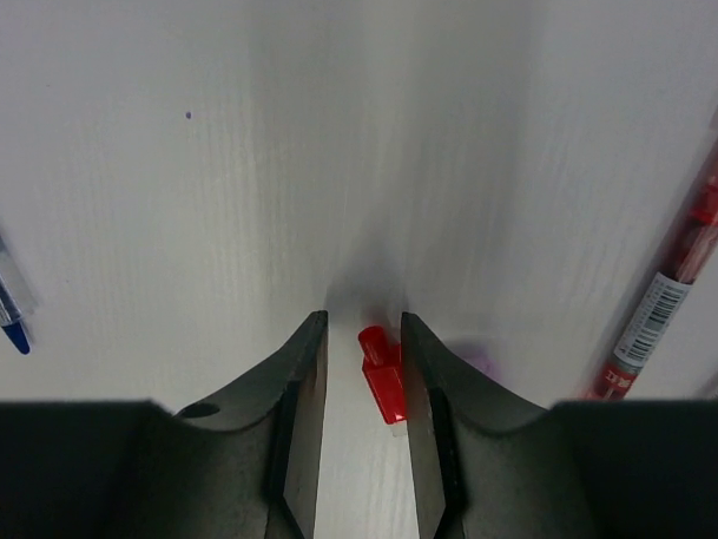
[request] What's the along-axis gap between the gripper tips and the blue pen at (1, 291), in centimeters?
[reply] 1.2
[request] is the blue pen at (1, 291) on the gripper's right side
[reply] no
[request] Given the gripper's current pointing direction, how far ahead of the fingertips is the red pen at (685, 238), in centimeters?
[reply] 0.6
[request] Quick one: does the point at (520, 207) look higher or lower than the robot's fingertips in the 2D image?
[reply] higher
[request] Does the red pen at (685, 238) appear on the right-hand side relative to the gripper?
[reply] yes
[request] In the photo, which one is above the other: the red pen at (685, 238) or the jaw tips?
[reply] the red pen at (685, 238)
